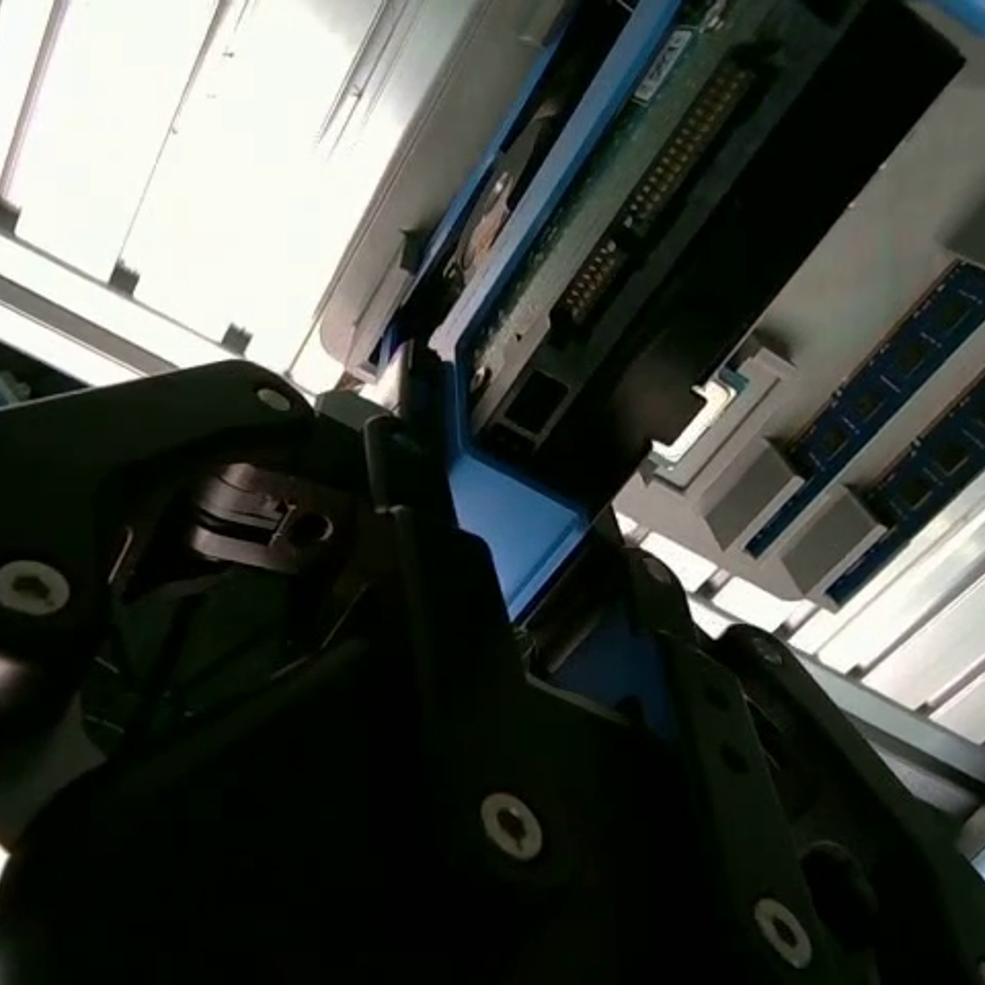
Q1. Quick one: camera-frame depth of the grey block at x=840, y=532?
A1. Approximately 10.9 inches.

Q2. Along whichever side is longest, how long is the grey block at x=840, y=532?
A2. Around 1.3 inches, longest side.

